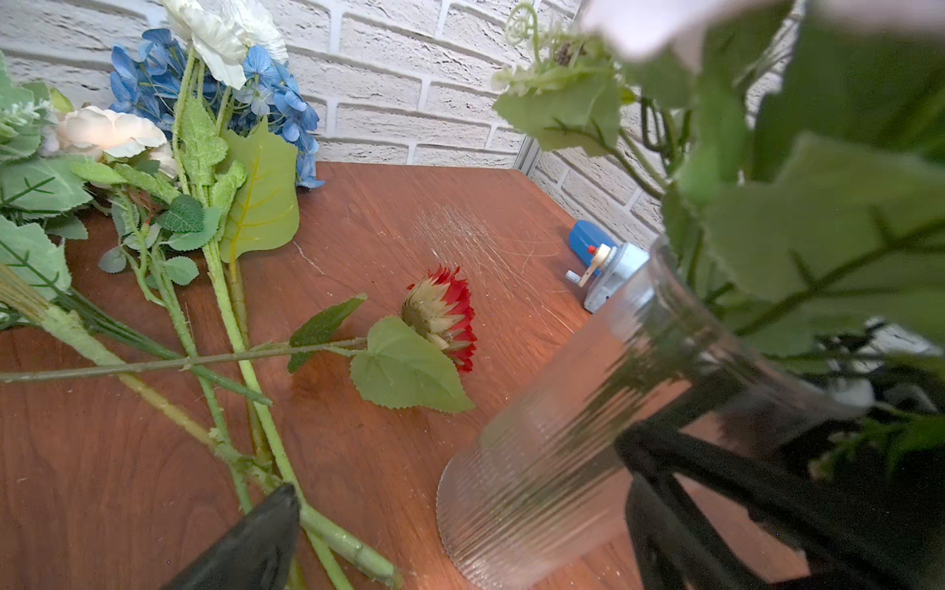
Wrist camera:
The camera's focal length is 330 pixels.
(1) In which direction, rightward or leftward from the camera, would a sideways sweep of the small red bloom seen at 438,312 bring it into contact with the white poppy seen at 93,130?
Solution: leftward
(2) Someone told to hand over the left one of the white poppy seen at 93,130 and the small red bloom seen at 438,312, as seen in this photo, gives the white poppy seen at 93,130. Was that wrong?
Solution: no
